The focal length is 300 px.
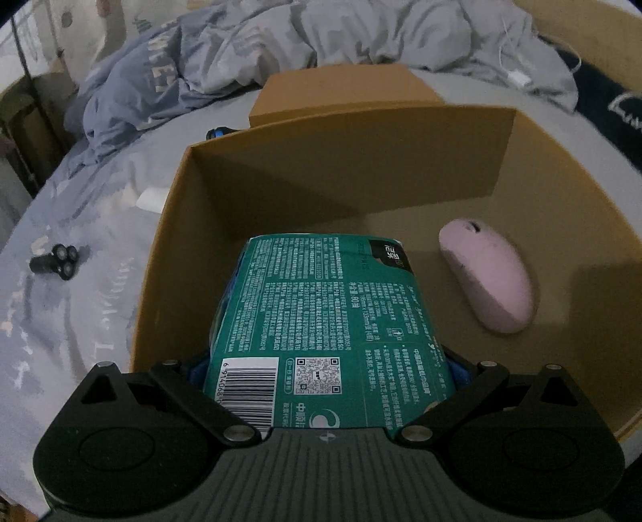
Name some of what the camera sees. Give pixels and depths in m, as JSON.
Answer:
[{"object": "pink computer mouse", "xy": [488, 275], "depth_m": 0.206}, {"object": "open brown cardboard box", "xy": [349, 161], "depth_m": 0.236}, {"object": "green tissue pack", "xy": [321, 317], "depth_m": 0.119}, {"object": "closed flat brown box", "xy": [345, 94], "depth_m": 0.398}]

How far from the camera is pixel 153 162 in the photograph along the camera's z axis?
0.442 metres

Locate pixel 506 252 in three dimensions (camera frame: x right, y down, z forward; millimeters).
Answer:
(139, -17, 211)

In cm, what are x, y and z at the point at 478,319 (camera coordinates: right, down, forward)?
(11.5, 3.6, 21.5)

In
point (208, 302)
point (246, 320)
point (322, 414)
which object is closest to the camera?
point (322, 414)

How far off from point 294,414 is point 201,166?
19.6 cm

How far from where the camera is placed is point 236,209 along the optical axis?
0.829ft

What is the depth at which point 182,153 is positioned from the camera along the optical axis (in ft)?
1.436

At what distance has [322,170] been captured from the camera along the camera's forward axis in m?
0.238

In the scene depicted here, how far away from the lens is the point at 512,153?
0.752 feet

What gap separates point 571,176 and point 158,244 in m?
0.280

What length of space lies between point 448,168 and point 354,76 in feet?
1.127

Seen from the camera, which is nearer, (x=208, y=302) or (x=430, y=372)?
(x=430, y=372)

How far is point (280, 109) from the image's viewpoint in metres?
0.382

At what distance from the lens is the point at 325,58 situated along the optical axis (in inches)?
23.58

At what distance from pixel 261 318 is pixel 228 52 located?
0.702 m

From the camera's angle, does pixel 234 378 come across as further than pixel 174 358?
No

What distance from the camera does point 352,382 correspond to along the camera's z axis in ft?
0.319
